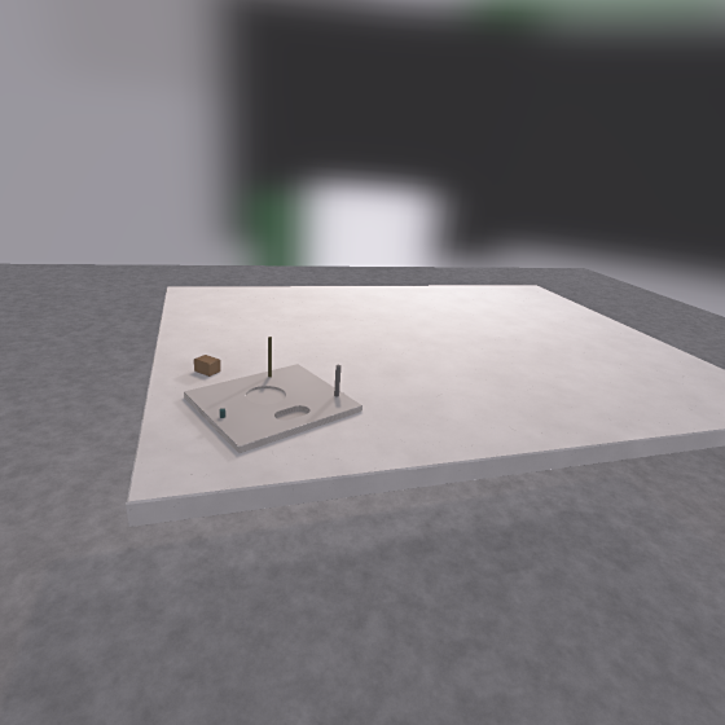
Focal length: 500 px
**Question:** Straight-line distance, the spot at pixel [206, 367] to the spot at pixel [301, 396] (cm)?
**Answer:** 15.3

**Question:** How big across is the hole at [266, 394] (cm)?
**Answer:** 5.3

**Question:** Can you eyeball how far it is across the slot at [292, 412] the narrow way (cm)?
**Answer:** 2.5

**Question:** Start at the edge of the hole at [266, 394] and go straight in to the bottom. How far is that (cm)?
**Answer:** 0.4

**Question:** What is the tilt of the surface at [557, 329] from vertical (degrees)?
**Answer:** 90

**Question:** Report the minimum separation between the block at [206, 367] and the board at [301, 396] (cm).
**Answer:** 4.0

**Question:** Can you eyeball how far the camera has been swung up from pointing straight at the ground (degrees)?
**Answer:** 66

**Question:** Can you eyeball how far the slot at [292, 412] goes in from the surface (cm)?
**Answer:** 0.7

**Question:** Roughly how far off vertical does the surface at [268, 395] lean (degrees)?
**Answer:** 89

